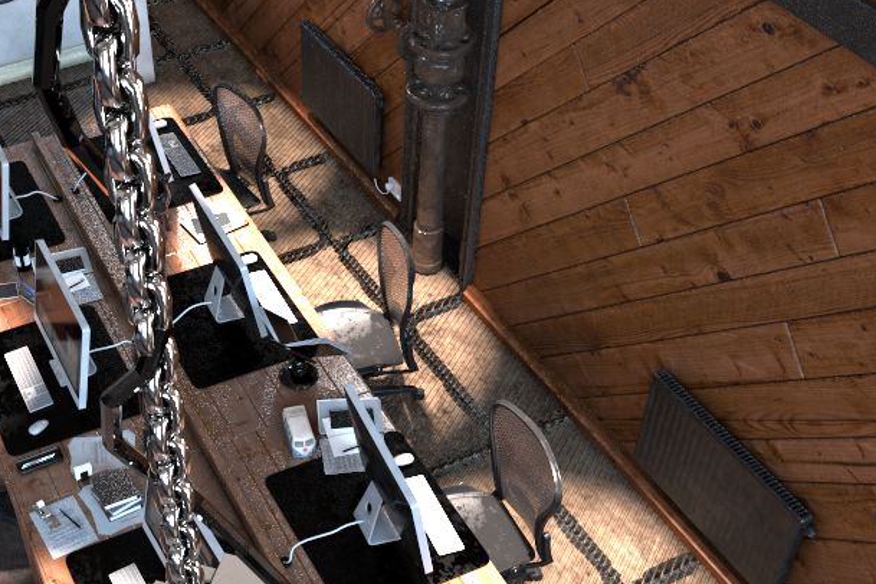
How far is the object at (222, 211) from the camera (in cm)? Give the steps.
Edge pixels: (181, 228), (241, 208)
Real span: about 34.6 cm
Span in pixels = sqrt((241 - 181)^2 + (228 - 208)^2) = 63 px
Focal length: about 1280 px
Depth = focal length * real span / span in pixels = 1280 * 34.6 / 63 = 703.0 cm
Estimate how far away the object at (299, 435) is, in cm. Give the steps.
Edge pixels: (290, 406), (306, 457)
Real span: about 24.9 cm
Span in pixels = sqrt((306 - 290)^2 + (457 - 406)^2) = 53 px
Depth = focal length * real span / span in pixels = 1280 * 24.9 / 53 = 601.4 cm
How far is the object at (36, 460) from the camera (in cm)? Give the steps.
Edge pixels: (17, 469), (61, 450)
Real span: about 22.0 cm
Span in pixels = sqrt((61 - 17)^2 + (469 - 450)^2) = 48 px
Depth = focal length * real span / span in pixels = 1280 * 22.0 / 48 = 586.7 cm
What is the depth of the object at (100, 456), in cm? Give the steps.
Edge pixels: (73, 475), (126, 465)
Real span: about 24.7 cm
Span in pixels = sqrt((126 - 73)^2 + (475 - 465)^2) = 54 px
Depth = focal length * real span / span in pixels = 1280 * 24.7 / 54 = 585.5 cm
